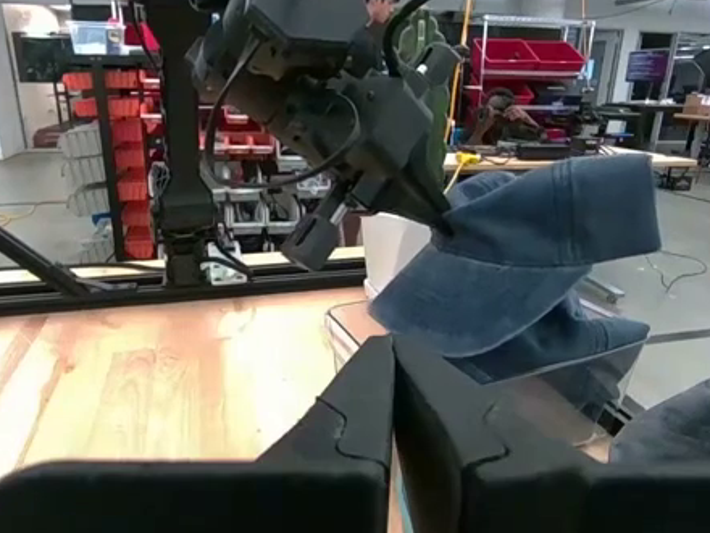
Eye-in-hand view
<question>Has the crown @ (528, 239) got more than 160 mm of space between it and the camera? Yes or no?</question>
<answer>yes</answer>
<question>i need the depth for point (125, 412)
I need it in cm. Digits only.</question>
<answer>47</answer>
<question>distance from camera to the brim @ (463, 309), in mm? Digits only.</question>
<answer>382</answer>
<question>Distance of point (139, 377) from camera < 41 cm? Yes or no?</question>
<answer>no</answer>
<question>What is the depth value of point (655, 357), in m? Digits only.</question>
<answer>2.44</answer>
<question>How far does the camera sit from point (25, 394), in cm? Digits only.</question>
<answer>49</answer>
